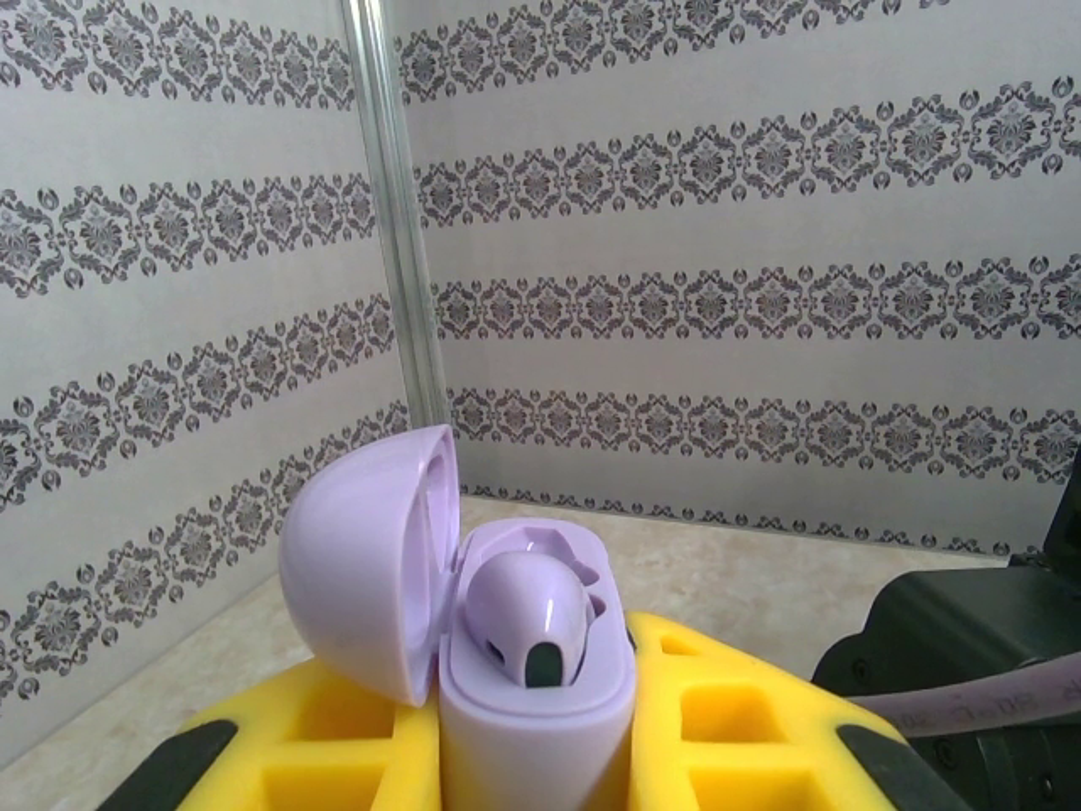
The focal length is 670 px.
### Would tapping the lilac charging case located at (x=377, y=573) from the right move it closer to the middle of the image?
no

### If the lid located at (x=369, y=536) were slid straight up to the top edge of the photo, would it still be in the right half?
no

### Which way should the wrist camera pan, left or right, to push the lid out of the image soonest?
right

